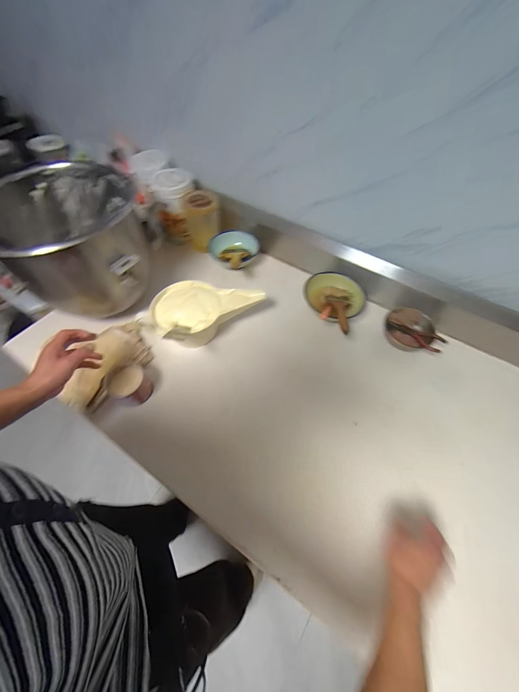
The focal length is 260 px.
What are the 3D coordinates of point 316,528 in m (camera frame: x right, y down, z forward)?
(0.110, 0.357, 0.508)

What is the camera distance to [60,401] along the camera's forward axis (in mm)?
623

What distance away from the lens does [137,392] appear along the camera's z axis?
595 millimetres

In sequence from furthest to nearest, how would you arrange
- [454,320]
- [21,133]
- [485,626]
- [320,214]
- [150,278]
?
[21,133] > [150,278] > [320,214] > [454,320] > [485,626]

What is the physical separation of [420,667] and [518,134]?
0.773 metres

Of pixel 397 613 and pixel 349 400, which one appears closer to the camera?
pixel 397 613

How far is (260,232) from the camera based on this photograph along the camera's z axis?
0.896 metres

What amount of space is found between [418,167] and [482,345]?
1.618ft

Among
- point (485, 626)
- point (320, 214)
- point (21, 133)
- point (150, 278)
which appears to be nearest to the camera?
point (485, 626)

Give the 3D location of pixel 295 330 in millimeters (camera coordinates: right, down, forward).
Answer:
(104, -45, 758)

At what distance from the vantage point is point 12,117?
108.9 cm

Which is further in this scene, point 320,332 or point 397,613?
point 320,332

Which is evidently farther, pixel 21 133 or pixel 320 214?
pixel 21 133

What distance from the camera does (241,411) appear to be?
0.666 meters

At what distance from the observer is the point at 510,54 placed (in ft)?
1.304

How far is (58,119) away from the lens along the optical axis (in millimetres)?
1012

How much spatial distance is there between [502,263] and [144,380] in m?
0.891

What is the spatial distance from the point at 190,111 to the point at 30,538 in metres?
0.893

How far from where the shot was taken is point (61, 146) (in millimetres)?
1088

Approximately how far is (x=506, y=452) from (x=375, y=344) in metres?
0.366

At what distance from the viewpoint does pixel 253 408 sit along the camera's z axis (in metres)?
0.668

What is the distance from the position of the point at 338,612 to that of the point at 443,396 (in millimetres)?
499

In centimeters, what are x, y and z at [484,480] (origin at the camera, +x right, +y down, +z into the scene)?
(49.5, 29.7, 57.3)
